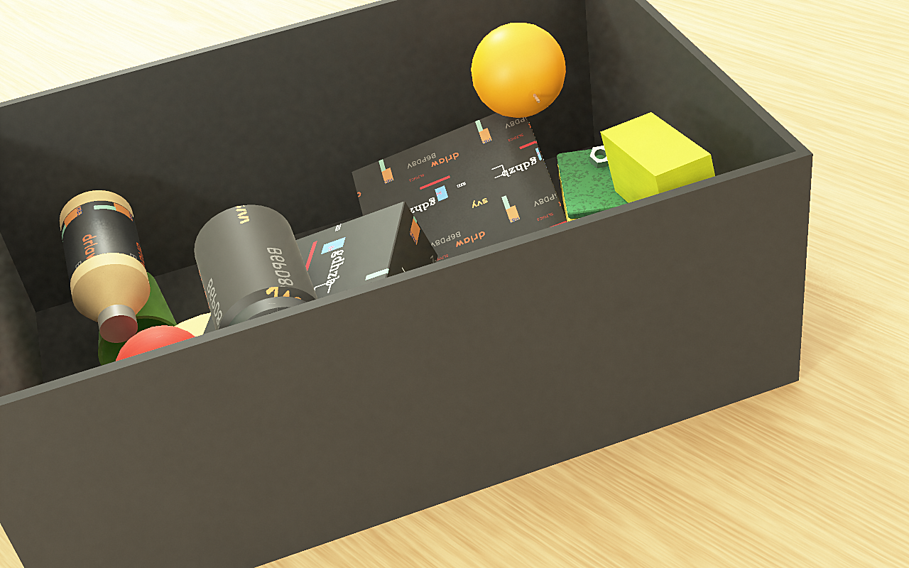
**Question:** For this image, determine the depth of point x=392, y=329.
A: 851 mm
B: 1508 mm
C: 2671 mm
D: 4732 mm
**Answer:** A

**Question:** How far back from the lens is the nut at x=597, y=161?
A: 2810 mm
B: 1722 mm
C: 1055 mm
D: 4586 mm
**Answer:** C

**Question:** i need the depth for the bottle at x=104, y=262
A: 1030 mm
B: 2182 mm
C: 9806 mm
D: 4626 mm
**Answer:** A

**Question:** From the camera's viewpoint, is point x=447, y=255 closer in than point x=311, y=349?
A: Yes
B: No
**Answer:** B

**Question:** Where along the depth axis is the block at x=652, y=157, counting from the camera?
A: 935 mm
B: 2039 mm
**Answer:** A

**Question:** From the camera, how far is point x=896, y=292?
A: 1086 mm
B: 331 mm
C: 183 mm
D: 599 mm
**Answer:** A

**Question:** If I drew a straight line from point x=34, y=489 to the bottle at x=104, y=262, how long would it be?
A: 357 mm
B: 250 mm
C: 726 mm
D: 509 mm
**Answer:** B

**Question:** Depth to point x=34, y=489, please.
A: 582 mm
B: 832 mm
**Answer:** B

